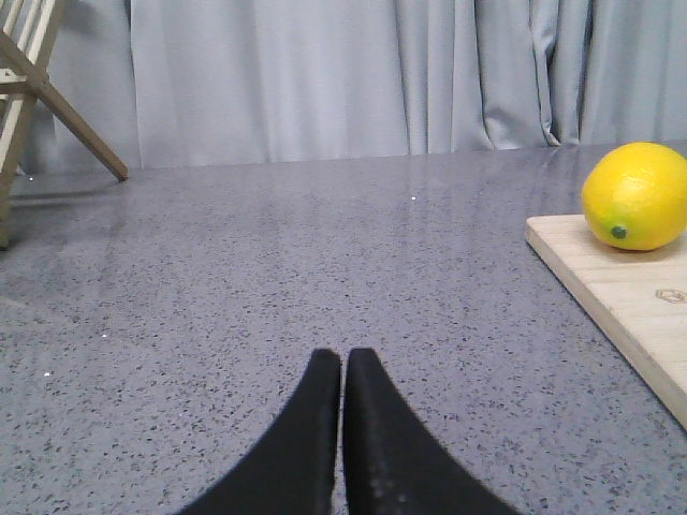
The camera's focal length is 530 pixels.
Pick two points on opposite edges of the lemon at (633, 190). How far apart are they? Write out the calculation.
Real size ~ 7.1 cm
Endpoints: (633, 143), (633, 250)
Size in pixels = 250 - 143 = 107 px
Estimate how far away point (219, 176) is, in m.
0.67
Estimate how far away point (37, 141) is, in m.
0.71
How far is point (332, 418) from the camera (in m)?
0.09
